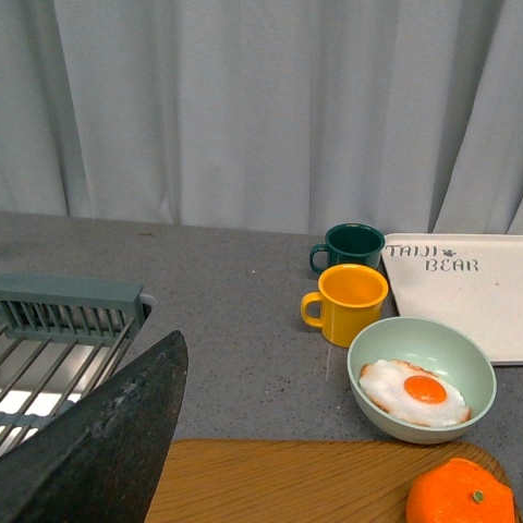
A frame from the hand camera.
image from the wrist: is it up or down to get on the orange located at <462, 494>
Tell me briefly.

Down, in the camera frame.

Give me the range from the camera to the orange located at <462, 494>. Give it in centimeters. Tell me briefly.

Its depth is about 28.5 cm.

Checking alignment with the orange located at <462, 494>: does the arm go left or right? Tell me briefly.

right

